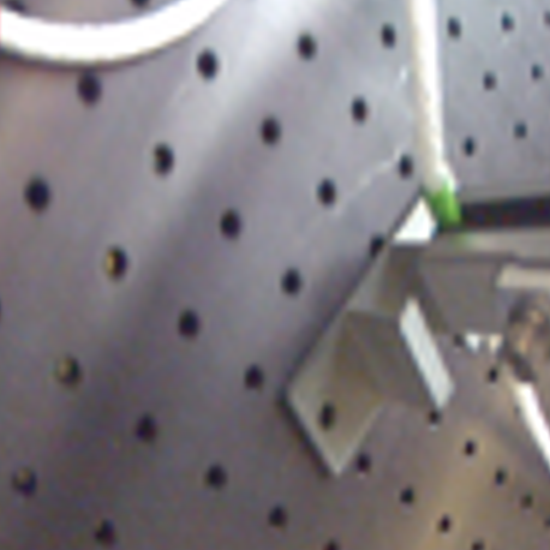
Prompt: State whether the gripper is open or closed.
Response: Can't tell from this view

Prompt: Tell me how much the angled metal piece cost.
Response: The photo can't tell that

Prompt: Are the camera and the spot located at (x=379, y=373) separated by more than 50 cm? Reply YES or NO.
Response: NO

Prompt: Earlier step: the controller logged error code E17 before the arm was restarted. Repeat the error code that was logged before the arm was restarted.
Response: The logged error code was E17.

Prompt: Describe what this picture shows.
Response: A blurry close-up shows a grey surface with rows of dark holes, an angled metal piece, a white cable-like strip with a green end, and part of a white curved object at the top left.

